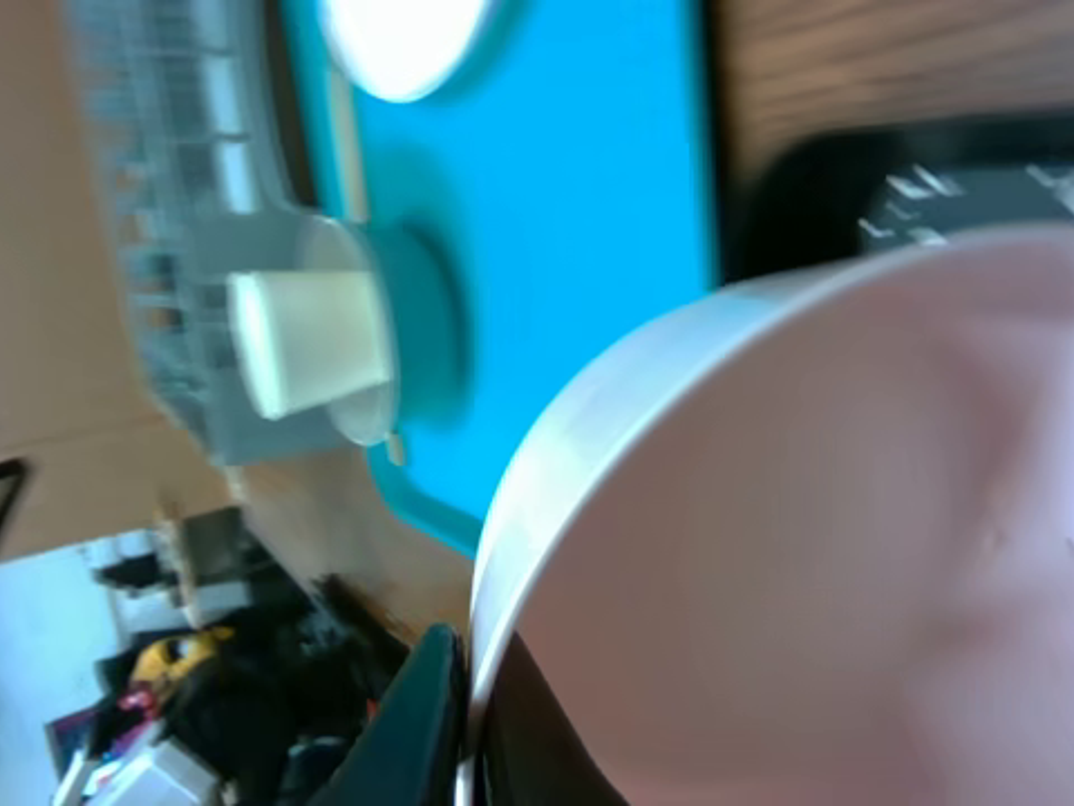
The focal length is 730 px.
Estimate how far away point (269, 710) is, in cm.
50.8
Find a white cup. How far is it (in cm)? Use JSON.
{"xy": [307, 314], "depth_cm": 35.5}
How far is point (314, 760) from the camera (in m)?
0.521
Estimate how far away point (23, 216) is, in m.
0.924
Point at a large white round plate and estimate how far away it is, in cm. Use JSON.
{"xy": [401, 41], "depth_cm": 33.3}
